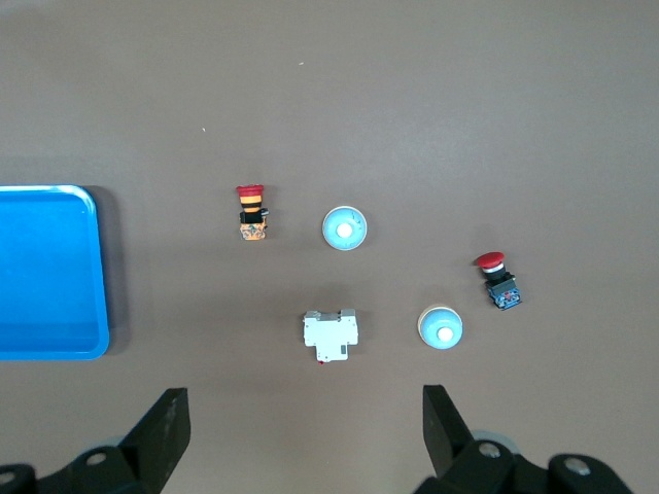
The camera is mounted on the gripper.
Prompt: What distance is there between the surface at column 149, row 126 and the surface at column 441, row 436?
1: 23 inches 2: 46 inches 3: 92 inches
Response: 1

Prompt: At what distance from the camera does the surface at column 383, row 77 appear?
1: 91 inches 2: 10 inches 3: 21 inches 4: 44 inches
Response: 3

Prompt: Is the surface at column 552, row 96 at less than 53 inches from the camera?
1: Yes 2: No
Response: 1

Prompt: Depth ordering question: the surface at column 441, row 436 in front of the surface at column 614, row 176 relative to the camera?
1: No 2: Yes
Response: 2

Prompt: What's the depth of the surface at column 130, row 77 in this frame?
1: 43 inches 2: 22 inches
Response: 2

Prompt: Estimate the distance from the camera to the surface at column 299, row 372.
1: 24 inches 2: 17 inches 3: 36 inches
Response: 1

